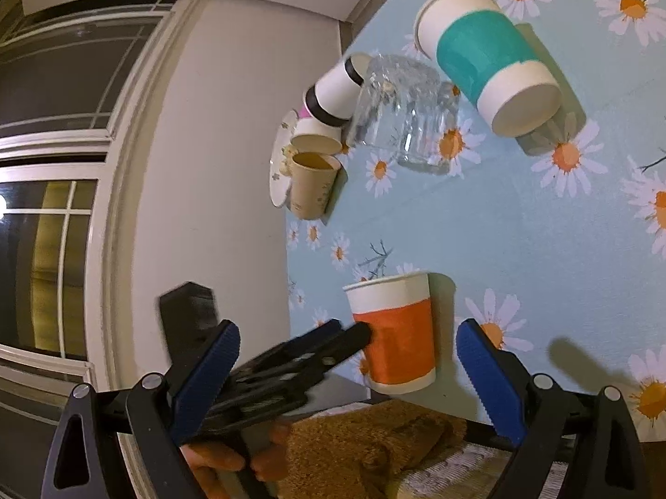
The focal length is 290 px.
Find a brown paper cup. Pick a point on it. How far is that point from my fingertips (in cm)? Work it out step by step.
Where the fingertips would meet: pixel (348, 325), depth ≈ 12.9 cm
Brown paper cup: pixel (314, 170), depth ≈ 36.4 cm
Forward = object depth − fingertip depth = 36.4 − 12.9 = 23.5 cm
Right of the fingertips ≈ -4.2 cm
Down from the fingertips ≈ -13.7 cm
Straight-line distance = √(forward² + right² + down²) = √(23.5² + (-4.2)² + (-13.7)²) = 27.5 cm
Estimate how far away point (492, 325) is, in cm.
17.9
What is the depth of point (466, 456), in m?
0.394
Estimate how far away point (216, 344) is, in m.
0.090
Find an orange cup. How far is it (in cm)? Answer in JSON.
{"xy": [394, 304], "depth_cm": 20.2}
